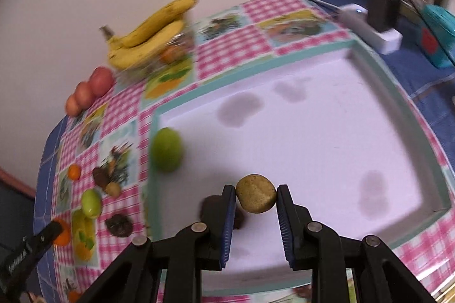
Seen from the camera, in which direction would pushing the small brownish-yellow fruit at (255,191) sideways first bring it nearer to the dark wrinkled fruit at (119,225): right or left? left
Reading the photo right to left like a line of Arabic text, do you come to the white tray at (318,125) after or before the photo's centre? before
From the camera's view, which side of the small brownish-yellow fruit at (255,191) faces away from the dark wrinkled fruit at (119,225), left or right, so a sideways reach there won't hit the dark wrinkled fruit at (119,225)? right
